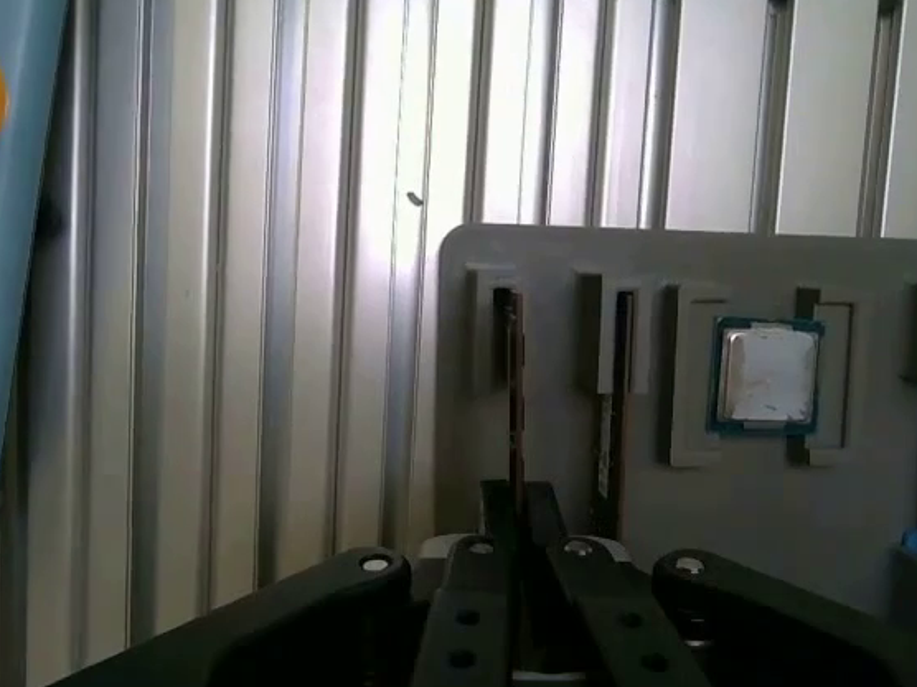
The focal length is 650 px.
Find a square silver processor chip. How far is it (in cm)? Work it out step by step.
Location: (769, 358)
Opposite edges: (763, 427), (771, 322)
Span in pixels = sqrt((771 - 763)^2 + (427 - 322)^2) = 105 px
True span ≈ 3.4 cm
Distance = focal length * true span / span in pixels = 650 * 3.4 / 105 = 21.0 cm
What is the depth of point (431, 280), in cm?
20.9
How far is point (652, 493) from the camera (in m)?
0.215
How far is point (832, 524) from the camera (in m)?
0.223
